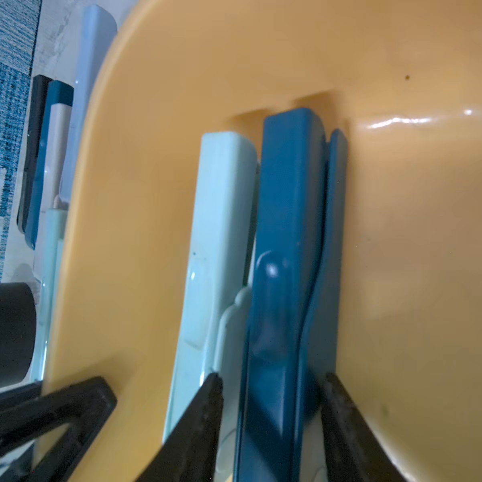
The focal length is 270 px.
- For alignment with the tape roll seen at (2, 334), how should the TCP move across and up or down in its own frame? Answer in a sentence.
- In the end effector's frame, pointing the fingers straight at the tape roll seen at (2, 334) calls for a shift of 10.8 in to the left and 4.5 in down.
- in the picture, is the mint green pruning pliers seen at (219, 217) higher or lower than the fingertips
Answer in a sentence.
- The mint green pruning pliers seen at (219, 217) is higher in the picture.
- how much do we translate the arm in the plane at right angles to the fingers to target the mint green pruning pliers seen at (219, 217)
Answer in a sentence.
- Correction is 0.9 in to the left and 1.8 in up.
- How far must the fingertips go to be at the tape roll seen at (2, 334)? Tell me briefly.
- About 12.9 in.
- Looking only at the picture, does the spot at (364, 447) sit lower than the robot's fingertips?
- Yes.
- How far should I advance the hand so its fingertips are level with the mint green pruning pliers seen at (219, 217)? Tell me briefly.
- Around 1.6 in to go.
